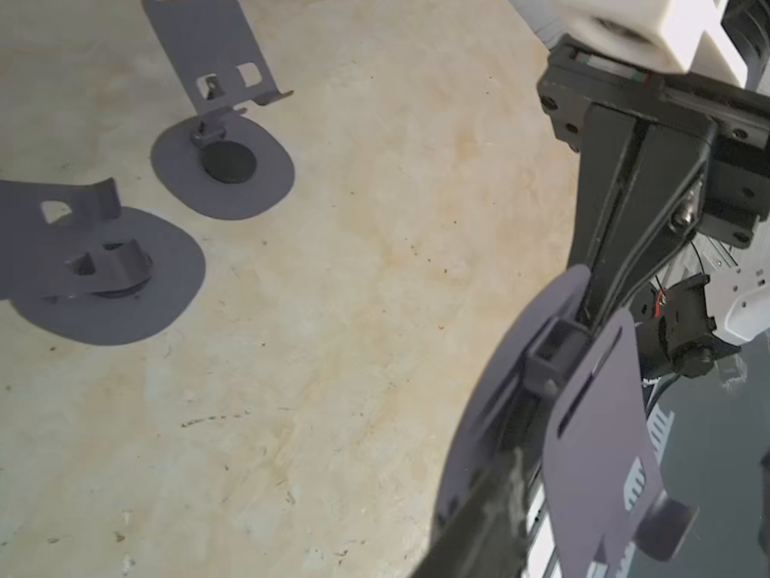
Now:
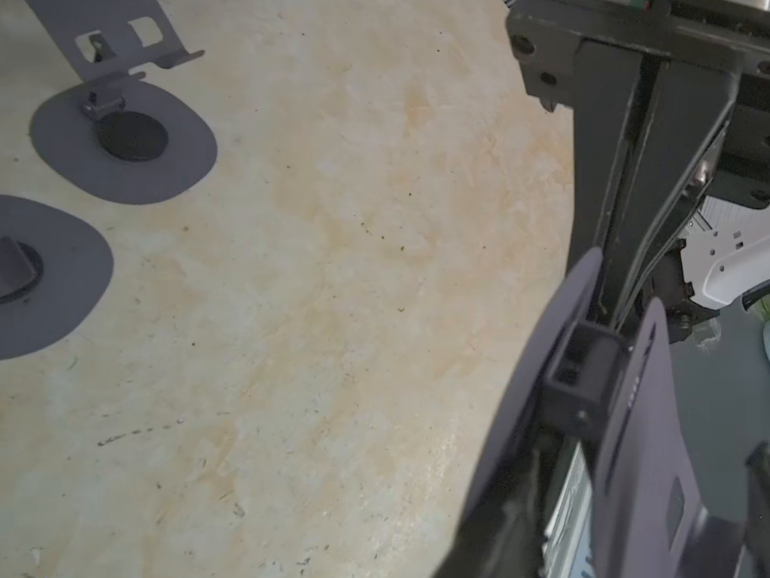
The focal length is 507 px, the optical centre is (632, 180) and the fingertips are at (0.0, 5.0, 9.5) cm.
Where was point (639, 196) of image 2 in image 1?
[623, 228]
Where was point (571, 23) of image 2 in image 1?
[585, 90]
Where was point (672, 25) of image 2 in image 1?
[665, 95]
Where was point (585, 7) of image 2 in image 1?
[598, 78]
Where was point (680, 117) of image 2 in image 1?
[661, 169]
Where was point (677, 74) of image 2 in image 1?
[660, 136]
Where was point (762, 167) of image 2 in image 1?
[744, 213]
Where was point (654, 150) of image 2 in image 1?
[638, 193]
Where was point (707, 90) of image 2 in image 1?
[684, 150]
